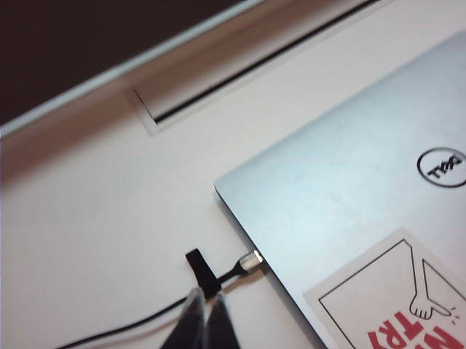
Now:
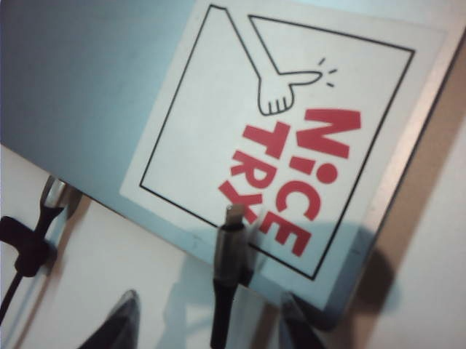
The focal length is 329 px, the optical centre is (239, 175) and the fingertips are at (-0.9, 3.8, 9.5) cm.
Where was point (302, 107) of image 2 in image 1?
[434, 323]
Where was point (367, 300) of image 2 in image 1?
out of view
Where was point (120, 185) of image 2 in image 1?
[305, 291]
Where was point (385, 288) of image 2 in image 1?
out of view
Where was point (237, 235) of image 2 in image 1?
out of view
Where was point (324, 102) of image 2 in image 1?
[446, 329]
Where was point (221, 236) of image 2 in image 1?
out of view
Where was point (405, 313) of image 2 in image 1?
out of view
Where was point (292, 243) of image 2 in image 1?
out of view
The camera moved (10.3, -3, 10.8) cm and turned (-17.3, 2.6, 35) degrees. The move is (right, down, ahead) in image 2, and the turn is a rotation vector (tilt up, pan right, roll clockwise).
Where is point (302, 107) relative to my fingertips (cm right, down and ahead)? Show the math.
In image 1: (434, 323)
Lens distortion: small
Corrected for the turn = (434, 323) rotated by (17.3, -2.6, -35) degrees = (427, 96)
Shift in x = 427 − 302 = 125 px
Pixels from centre = 427 − 239 = 188 px
Depth = (focal length × move right − pixels from centre × move ahead) / shift = (329 × 10.3 − 188 × 10.8) / 125 = (3388.7 − 2030.4) / 125 = 1358.3 / 125 = 10.9 cm
Right of the camera = (x − centre x) × depth / focal length = (302 − 239) × 10.9 / 329 = 2.1 cm
Down from the camera = (y − centre y) × depth / focal length = (107 − 175) × 10.9 / 329 = -2.3 cm
Offset = (right, down, depth) − fingertips = (2.1, -2.3, 10.9) − (-0.9, 3.8, 9.5) = (3.0, -6.1, 1.4) cm
If I closed now, would that point be between the fingertips? no
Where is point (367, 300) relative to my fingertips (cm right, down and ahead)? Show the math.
In image 1: out of view, so can't triangulate
Depth ≈ 11.4 cm
Right of the camera = (x − centre x) × depth / focal length = (367 − 239) × 11.4 / 329 = 4.4 cm
Down from the camera = (y − centre y) × depth / focal length = (300 − 175) × 11.4 / 329 = 4.3 cm
Offset = (right, down, depth) − fingertips = (4.4, 4.3, 11.4) − (-0.9, 3.8, 9.5) = (5.3, 0.5, 1.9) cm
If I closed now, would that point be between the fingertips? no
